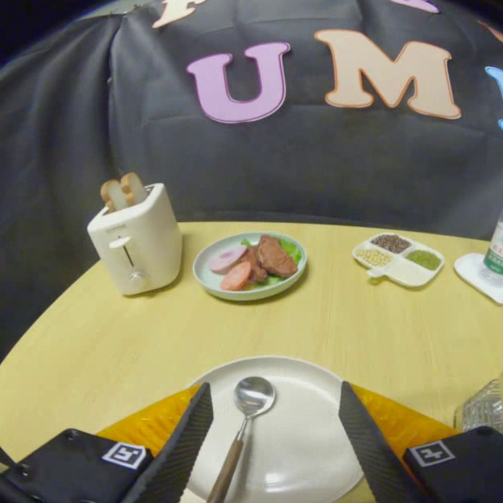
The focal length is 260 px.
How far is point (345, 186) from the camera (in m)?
0.618
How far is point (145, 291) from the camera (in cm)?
47.5
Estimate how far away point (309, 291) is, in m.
0.438
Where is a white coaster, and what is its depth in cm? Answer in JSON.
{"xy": [468, 265], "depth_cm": 44.8}
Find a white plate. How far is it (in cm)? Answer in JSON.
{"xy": [264, 293], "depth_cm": 41.0}
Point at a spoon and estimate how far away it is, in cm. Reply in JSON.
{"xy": [253, 391], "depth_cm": 27.7}
